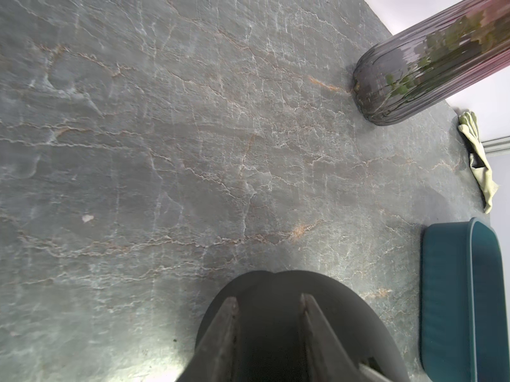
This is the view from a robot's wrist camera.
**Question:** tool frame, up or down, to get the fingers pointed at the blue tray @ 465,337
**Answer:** Down

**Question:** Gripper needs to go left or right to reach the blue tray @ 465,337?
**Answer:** Right

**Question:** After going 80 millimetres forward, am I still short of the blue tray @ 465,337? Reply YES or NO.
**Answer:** YES

